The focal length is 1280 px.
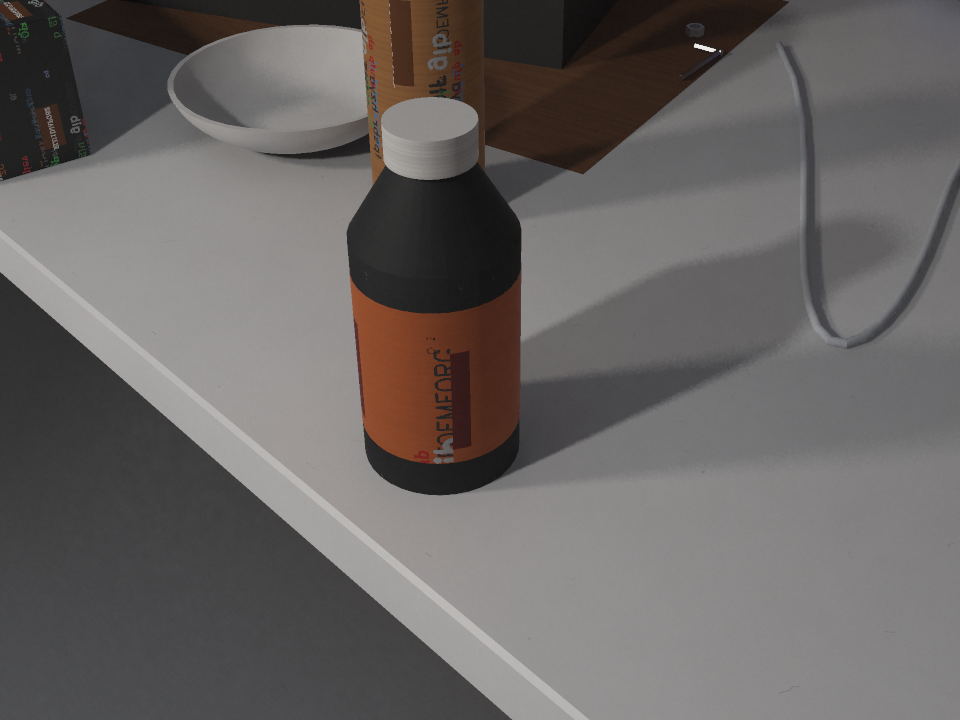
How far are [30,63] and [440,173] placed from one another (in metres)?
0.314

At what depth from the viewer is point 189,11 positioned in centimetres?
80.3

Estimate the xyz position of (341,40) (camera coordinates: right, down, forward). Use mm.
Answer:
(-77, -177, 708)

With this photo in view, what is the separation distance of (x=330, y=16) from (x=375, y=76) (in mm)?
234

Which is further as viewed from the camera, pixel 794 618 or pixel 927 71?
pixel 927 71

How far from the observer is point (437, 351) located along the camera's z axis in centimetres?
41.2

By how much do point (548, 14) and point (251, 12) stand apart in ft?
0.639

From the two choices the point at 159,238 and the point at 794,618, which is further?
the point at 159,238

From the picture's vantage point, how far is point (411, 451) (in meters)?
0.441

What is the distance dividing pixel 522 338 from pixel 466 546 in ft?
0.393

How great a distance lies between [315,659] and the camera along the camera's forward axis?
1.332m

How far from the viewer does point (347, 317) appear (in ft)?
1.765

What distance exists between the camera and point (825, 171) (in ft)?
2.074

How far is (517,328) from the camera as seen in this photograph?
43.2 centimetres

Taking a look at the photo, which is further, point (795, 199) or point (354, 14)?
point (354, 14)

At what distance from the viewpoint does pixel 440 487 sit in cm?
44.9

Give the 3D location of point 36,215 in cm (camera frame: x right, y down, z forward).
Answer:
(-21.1, -6.9, 60.7)
